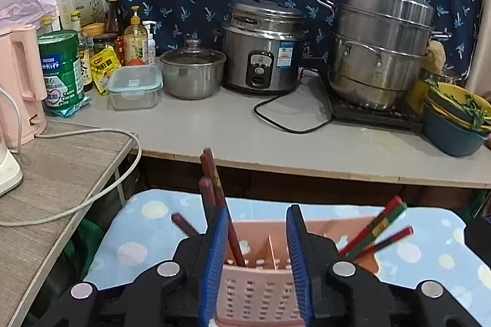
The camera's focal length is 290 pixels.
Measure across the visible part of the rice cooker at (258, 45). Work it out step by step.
True size ≈ 23.1 cm
Edges: (223, 45), (302, 45)
Size in the image = 302 − 223 = 79 px
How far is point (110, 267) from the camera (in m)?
0.367
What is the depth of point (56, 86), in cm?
60.2
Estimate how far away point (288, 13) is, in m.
0.758
